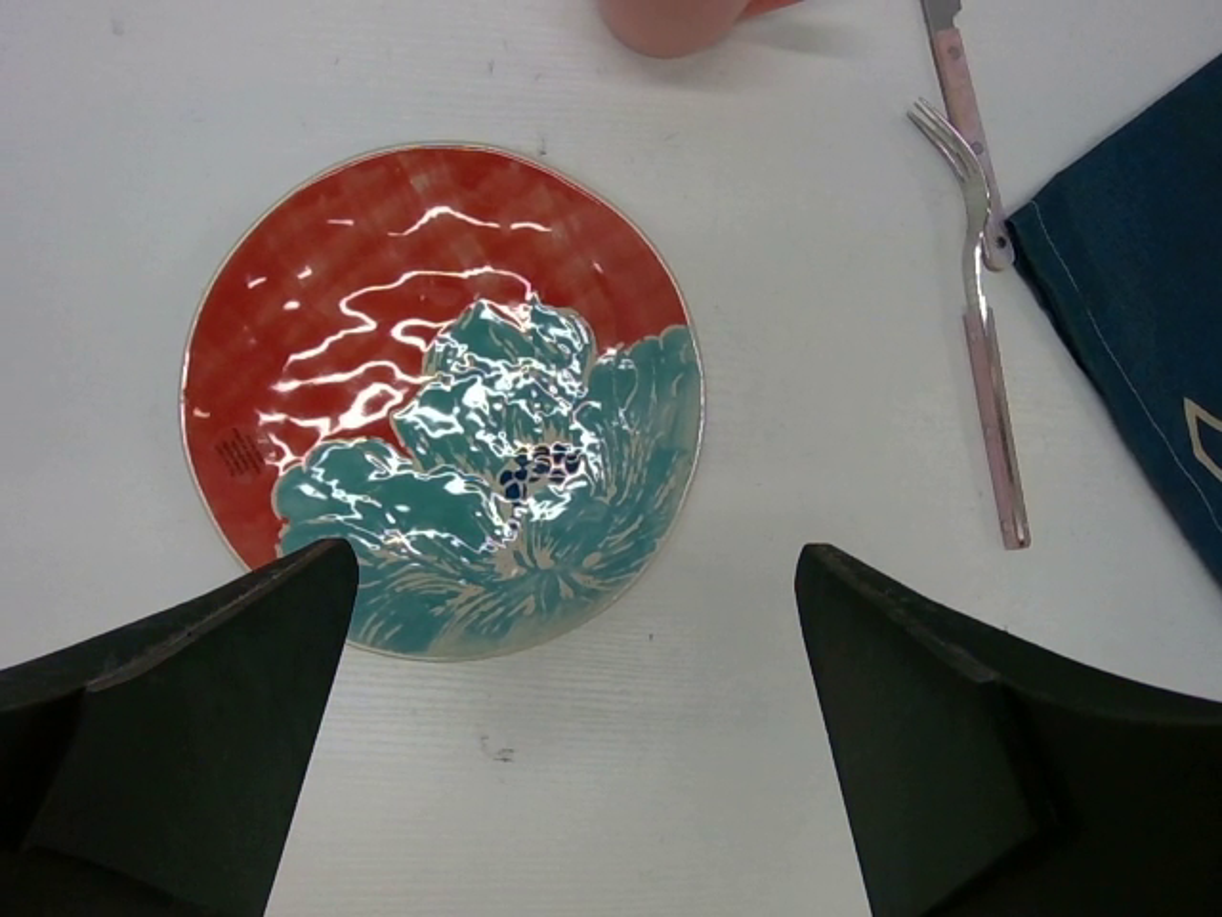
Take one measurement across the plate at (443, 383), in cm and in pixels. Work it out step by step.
True size ≈ 21.2 cm
Opposite edges: (237, 244), (656, 551)
Size in the image = √((656 − 237)² + (551 − 244)²) = 519 px
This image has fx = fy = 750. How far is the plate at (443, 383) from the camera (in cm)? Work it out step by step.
Depth = focal length × true size ÷ size in the image = 750 × 21.2 ÷ 519 = 30.6 cm
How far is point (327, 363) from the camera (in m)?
0.316
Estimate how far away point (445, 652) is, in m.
0.309
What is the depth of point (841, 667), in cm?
12.3
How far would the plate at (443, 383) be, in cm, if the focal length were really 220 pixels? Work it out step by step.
Depth = focal length × true size ÷ size in the image = 220 × 21.2 ÷ 519 = 9.0 cm
